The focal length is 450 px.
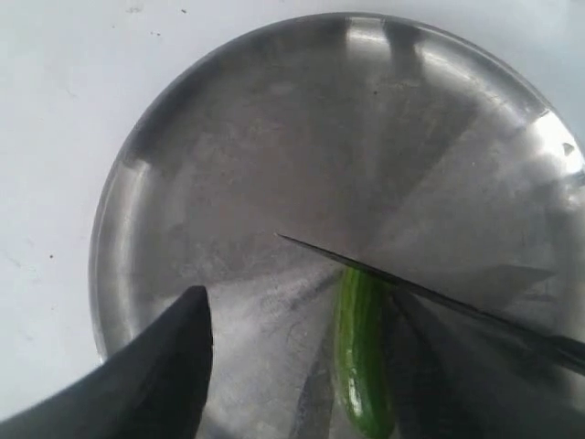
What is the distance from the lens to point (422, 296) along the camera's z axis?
23.4 cm

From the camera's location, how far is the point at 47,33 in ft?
0.865

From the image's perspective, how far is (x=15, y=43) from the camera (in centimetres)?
26.1

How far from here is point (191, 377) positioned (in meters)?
0.099

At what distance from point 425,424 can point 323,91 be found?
20.4 cm

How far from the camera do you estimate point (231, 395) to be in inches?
8.65

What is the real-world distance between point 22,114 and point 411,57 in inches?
8.73

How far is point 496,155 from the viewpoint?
0.833 ft

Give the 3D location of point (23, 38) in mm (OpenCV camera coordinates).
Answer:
(-155, -93, 262)

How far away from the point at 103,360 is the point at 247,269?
8.1 centimetres

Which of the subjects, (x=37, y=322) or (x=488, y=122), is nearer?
(x=37, y=322)

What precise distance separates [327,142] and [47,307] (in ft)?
0.550

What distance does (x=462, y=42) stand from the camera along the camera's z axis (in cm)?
26.0

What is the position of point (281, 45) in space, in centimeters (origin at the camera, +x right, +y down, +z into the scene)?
(-0.6, -8.9, 26.0)

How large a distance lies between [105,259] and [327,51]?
0.549 ft

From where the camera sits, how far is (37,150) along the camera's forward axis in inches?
9.67

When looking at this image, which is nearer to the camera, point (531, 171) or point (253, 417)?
point (253, 417)

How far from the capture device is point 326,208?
24.4 cm

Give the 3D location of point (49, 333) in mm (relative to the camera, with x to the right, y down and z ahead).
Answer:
(-118, 65, 223)

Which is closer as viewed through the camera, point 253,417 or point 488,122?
point 253,417

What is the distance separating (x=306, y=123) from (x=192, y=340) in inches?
6.95
